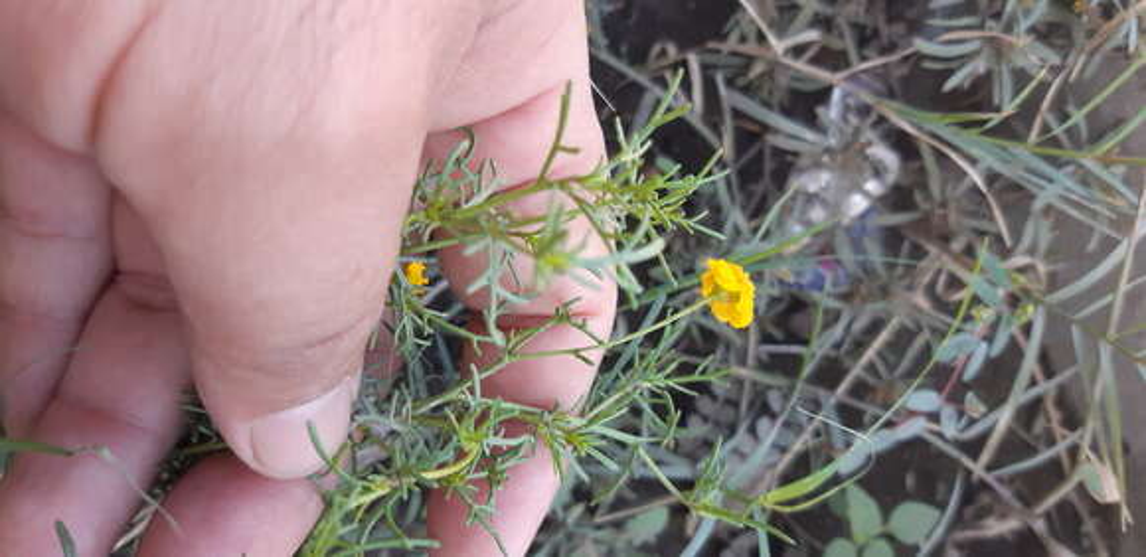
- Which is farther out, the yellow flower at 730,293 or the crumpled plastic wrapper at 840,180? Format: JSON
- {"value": "crumpled plastic wrapper"}
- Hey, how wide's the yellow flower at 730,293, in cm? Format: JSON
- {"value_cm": 1.0}
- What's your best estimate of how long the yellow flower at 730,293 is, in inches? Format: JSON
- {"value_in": 0.6}
